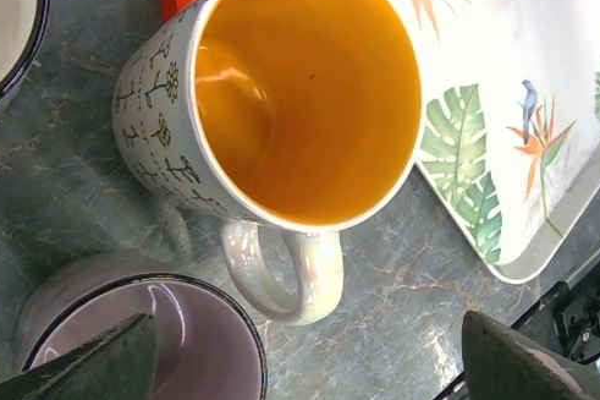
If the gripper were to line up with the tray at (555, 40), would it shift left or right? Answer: right
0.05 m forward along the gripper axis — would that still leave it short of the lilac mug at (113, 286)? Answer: No
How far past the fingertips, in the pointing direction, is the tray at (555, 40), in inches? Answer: 11.2
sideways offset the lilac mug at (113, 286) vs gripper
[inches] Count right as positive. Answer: -2.5
